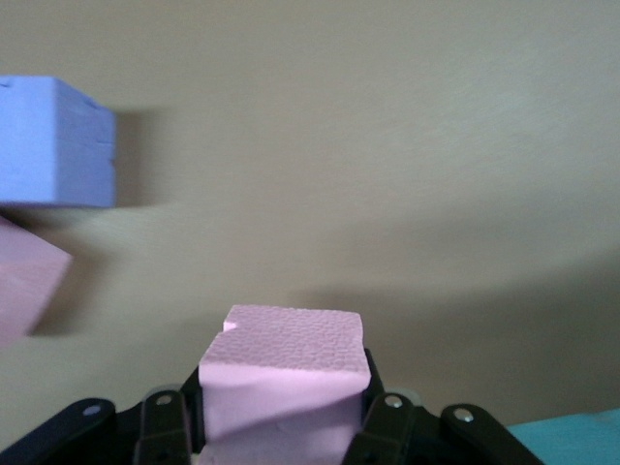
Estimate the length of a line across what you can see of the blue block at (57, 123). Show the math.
Real size ≈ 6.1 cm
Edge pixels: (57, 79), (57, 205)
Apparent size = 205 − 79 = 126 px
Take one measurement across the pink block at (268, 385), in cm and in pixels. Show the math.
Real size ≈ 5.7 cm
Edge pixels: (201, 385), (367, 385)
Apparent size = 367 − 201 = 166 px
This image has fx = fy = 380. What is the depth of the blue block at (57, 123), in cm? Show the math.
Distance from the camera = focal length × real size / apparent size = 380 × 6.1 / 126 = 18.4 cm
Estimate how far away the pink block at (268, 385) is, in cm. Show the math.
Distance from the camera = focal length × real size / apparent size = 380 × 5.7 / 166 = 13.0 cm
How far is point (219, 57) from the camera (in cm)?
23.5
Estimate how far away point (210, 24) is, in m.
0.23
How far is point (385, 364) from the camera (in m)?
0.25
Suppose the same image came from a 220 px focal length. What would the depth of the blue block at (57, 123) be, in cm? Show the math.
Distance from the camera = focal length × real size / apparent size = 220 × 6.1 / 126 = 10.7 cm
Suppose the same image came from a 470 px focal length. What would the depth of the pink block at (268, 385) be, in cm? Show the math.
Distance from the camera = focal length × real size / apparent size = 470 × 5.7 / 166 = 16.1 cm
